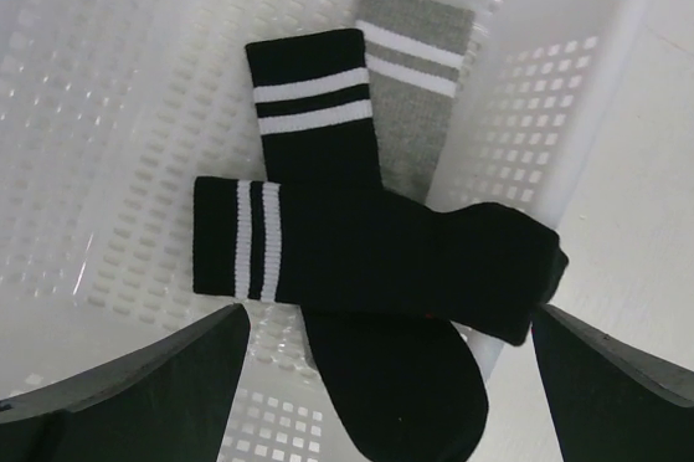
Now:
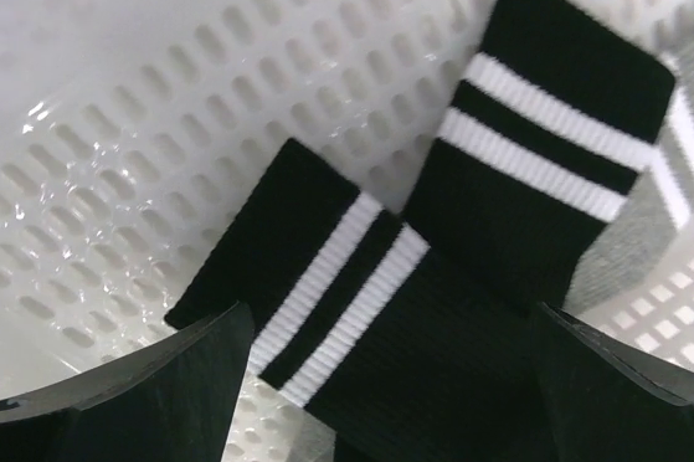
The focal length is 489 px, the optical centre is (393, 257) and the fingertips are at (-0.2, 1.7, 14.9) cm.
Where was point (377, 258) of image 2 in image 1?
[260, 204]
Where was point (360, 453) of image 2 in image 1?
[320, 313]
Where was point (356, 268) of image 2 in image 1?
[256, 215]
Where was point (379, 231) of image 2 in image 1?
[254, 192]
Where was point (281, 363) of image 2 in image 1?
[253, 284]
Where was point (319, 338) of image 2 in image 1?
[262, 260]
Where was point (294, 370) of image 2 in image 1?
[261, 285]
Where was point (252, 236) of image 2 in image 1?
[206, 229]
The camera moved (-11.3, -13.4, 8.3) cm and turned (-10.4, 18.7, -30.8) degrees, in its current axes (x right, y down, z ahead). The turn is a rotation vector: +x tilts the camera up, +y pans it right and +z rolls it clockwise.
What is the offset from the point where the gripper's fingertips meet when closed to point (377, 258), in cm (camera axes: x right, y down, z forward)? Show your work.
Match in image 1: (260, 204)
Lens distortion: small
Without the rotation = (260, 204) rotated by (10.4, -18.7, 30.8) degrees = (145, -22)
Parallax in y = -22 - 258 = -280 px
Pixels from centre = -22 - 257 = -279 px
Depth = (focal length × move down - pixels from centre × move ahead) / parallax = (489 × (-13.4) - (-279) × 8.3) / (-280) = (-6552.6 - (-2315.7)) / (-280) = -4236.9 / (-280) = 15.1 cm
Right of the camera = (x - centre x) × depth / focal length = (377 - 393) × 15.1 / 489 = -0.5 cm
Down from the camera = (y - centre y) × depth / focal length = (258 - 257) × 15.1 / 489 = 0.0 cm
From the fingertips = (right, down, depth) - fingertips = (-0.5, 0.0, 15.1) - (-0.2, 1.7, 14.9) = (-0.3, -1.7, 0.2) cm
Between the fingers? maybe
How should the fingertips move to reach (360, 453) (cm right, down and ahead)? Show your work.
Match in image 1: (320, 313)
Lens distortion: small
Without the rotation = (320, 313) rotated by (10.4, -18.7, 30.8) degrees = (152, 132)
Parallax in y = 132 - 453 = -321 px
Pixels from centre = 132 - 257 = -125 px
Depth = (focal length × move down - pixels from centre × move ahead) / parallax = (489 × (-13.4) - (-125) × 8.3) / (-321) = (-6552.6 - (-1037.5)) / (-321) = -5515.1 / (-321) = 17.2 cm
Right of the camera = (x - centre x) × depth / focal length = (360 - 393) × 17.2 / 489 = -1.2 cm
Down from the camera = (y - centre y) × depth / focal length = (453 - 257) × 17.2 / 489 = 6.9 cm
From the fingertips = (right, down, depth) - fingertips = (-1.2, 6.9, 17.2) - (-0.2, 1.7, 14.9) = (-1.0, 5.2, 2.3) cm
Between the fingers? no
